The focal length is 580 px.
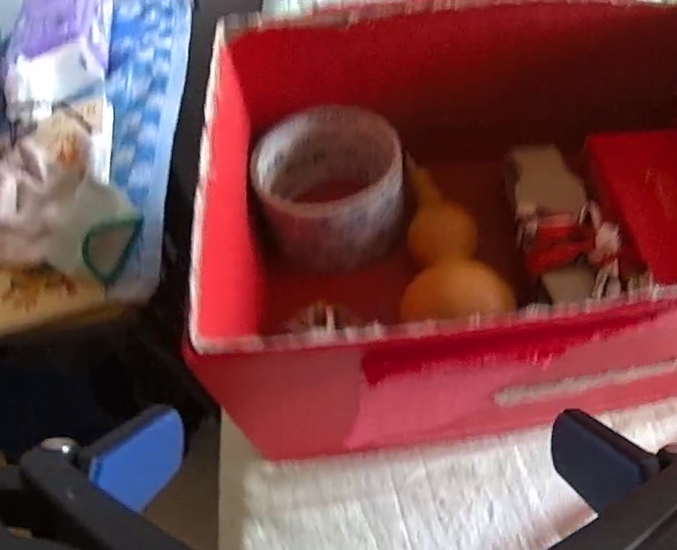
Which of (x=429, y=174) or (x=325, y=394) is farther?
(x=429, y=174)

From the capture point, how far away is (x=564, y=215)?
1.010ft

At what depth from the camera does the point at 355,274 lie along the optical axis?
1.107 ft

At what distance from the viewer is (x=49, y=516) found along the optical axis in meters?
0.079

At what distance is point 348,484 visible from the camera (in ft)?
0.908

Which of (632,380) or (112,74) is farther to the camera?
(112,74)

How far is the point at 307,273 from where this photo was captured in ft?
1.114

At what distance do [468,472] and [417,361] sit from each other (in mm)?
120

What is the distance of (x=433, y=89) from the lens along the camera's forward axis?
327mm

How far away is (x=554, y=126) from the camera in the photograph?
35.5cm

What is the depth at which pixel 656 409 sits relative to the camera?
10.76 inches

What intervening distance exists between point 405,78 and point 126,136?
10.17 inches

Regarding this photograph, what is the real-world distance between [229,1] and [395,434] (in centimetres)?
63.8

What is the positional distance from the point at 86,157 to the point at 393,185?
24.7cm

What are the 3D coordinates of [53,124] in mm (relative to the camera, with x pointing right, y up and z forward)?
(-252, 131, 453)

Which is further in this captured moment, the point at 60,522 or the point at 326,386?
the point at 326,386

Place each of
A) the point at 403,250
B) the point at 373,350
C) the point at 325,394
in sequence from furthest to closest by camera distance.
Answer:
the point at 403,250 > the point at 325,394 > the point at 373,350

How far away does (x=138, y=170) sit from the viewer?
17.08 inches

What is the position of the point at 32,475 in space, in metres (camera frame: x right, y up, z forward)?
(-0.050, -0.033, 0.081)

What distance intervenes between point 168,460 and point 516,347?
114 mm

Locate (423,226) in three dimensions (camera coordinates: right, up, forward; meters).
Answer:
(0.047, 0.026, 0.315)

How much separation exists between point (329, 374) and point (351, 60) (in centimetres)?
19.0

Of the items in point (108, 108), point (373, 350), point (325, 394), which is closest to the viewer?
point (373, 350)
